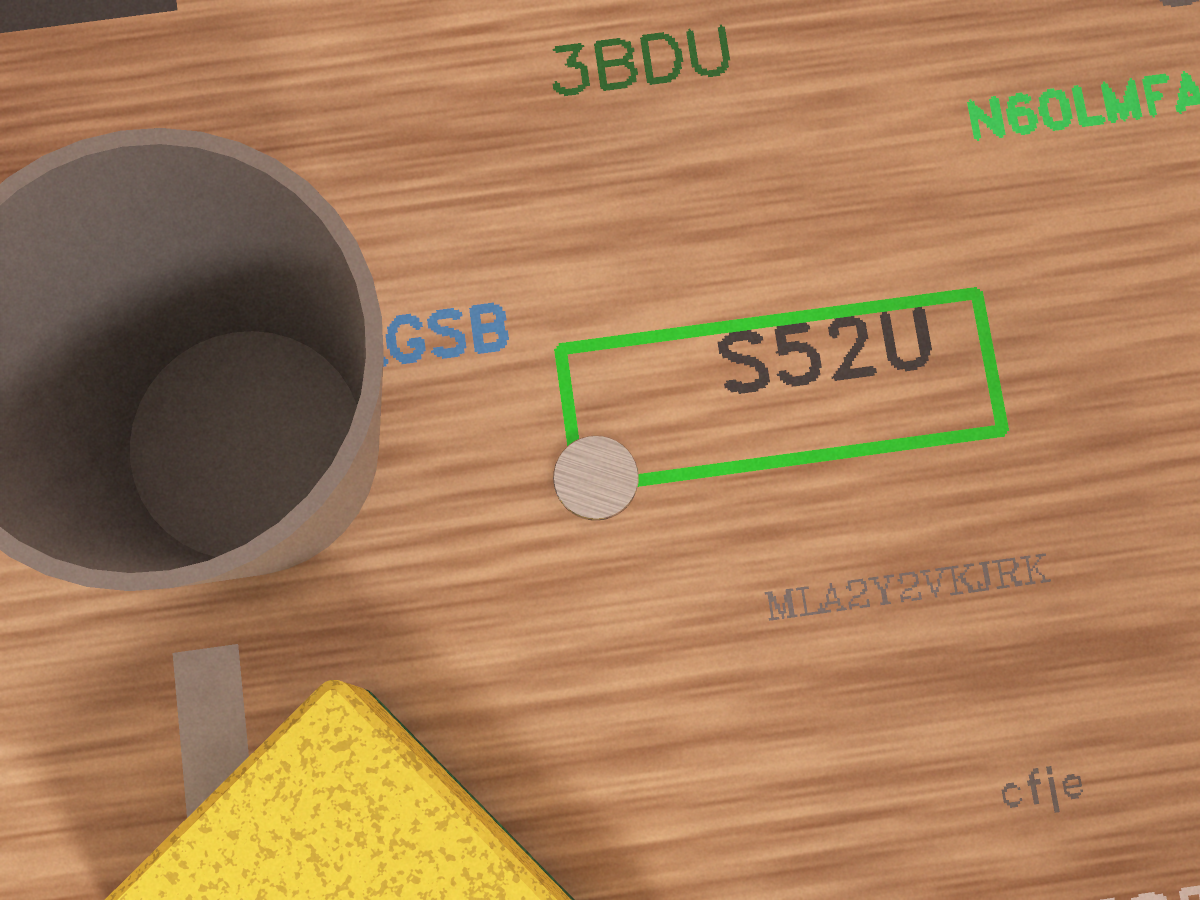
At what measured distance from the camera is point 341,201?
372 mm

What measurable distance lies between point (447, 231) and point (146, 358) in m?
0.07

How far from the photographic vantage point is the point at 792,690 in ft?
1.15

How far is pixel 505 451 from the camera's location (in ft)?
1.18

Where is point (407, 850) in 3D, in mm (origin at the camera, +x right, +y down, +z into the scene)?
(-36, 75, 307)

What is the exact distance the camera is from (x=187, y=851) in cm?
30.7

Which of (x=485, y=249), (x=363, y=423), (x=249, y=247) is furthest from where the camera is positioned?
(x=485, y=249)

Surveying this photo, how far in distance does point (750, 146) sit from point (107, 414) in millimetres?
154

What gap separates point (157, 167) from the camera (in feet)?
0.96

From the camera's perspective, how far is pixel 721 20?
38.0 cm

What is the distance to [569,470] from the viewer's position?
1.173 ft

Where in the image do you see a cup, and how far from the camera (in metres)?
[180,364], 0.360 metres

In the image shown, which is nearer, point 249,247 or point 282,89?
point 249,247

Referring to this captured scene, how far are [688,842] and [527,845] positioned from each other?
0.111 feet

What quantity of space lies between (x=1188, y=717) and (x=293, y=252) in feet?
0.69

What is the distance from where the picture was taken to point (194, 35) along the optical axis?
0.38m

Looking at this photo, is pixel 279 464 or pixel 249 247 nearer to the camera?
pixel 249 247

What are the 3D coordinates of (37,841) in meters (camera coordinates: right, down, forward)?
(-0.118, 0.082, 0.345)
